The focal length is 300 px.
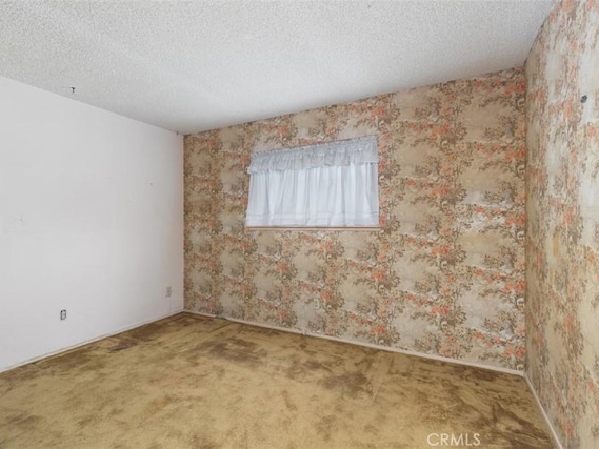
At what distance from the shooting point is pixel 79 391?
2072mm

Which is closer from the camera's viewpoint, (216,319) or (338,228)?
(338,228)

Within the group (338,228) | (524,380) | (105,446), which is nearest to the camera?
(105,446)

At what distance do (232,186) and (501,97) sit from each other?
2.84 meters

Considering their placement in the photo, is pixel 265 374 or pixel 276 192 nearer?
pixel 265 374

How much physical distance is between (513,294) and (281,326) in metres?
2.21

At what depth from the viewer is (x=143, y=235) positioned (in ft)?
11.8

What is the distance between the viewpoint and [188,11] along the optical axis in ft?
5.50

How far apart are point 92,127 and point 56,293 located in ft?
5.57

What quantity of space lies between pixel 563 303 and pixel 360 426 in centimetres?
127

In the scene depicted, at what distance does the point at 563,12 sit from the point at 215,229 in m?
3.54

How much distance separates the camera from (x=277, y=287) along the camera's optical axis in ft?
11.2

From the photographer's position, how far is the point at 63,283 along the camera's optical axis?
9.12 ft

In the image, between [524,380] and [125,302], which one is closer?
[524,380]

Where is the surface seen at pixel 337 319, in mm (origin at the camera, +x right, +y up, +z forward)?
(379, -970, 3080)

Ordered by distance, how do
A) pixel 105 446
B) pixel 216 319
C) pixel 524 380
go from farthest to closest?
pixel 216 319 → pixel 524 380 → pixel 105 446

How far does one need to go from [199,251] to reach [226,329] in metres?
1.15

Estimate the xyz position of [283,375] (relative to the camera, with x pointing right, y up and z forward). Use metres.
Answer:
(-0.13, -1.20, 2.36)

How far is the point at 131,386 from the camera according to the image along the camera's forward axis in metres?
2.16

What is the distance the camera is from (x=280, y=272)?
11.2 ft

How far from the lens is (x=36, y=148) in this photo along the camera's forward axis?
259 cm

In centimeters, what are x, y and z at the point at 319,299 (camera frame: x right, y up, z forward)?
(20, -79, 317)

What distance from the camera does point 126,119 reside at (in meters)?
3.38
